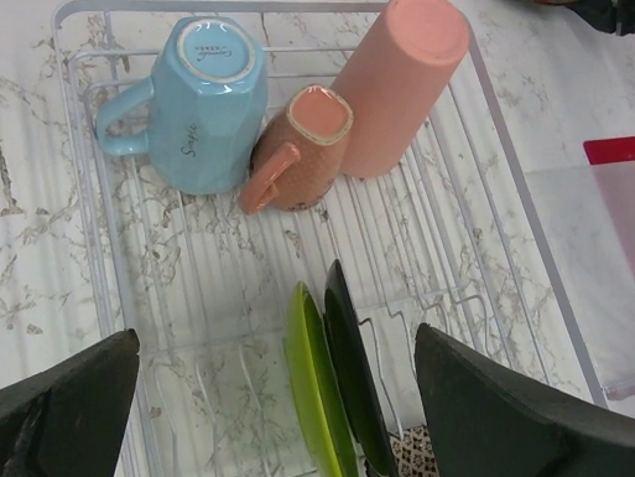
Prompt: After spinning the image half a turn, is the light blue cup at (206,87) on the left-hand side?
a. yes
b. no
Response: b

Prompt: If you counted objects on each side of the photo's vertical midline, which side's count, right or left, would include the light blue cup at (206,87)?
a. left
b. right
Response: a

